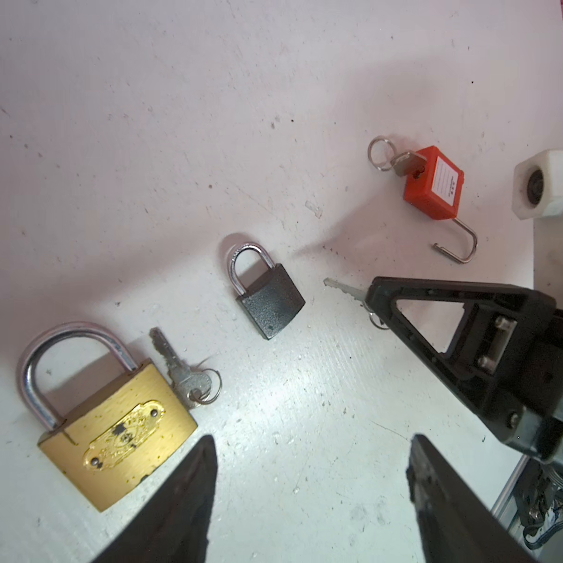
Query: If a robot mixed up left and right and fetched what it thought was the left one of the brass padlock at <130, 425> and the small black padlock at <270, 300> in this image, which would it bring, the small black padlock at <270, 300> or the brass padlock at <130, 425>?
Result: The small black padlock.
Query: When the wrist drifts right in the image from above the red padlock at <433, 188>, is it going toward or away from the small key at <193, 382>?
Result: Away from.
Query: Looking at this photo, which side of the red padlock at <433, 188> holds the small black padlock at <270, 300>, right or left?
Result: Left.
Query: Suppose the photo is turned upside down. Does the small key at <193, 382> end up nearer the top than the red padlock at <433, 188>?
Result: Yes.
Query: Suppose a person claims the brass padlock at <130, 425> is closer to the lens than the red padlock at <433, 188>. Is that person wrong or right?
Result: Right.
